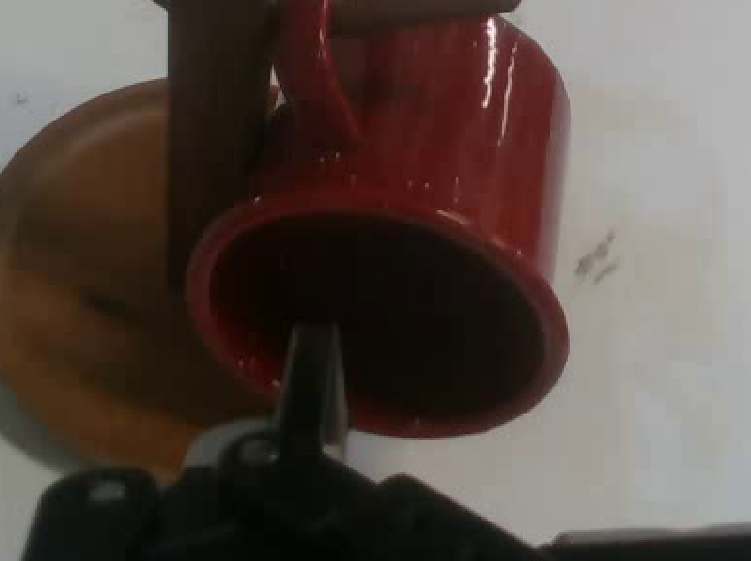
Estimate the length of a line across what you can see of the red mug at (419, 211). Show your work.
True span ≈ 8.2 cm
Edge pixels: (258, 157), (553, 257)
Span in the image = √((553 - 258)² + (257 - 157)²) = 311 px
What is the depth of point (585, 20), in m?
0.51
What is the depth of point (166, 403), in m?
0.37
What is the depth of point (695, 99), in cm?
48.8
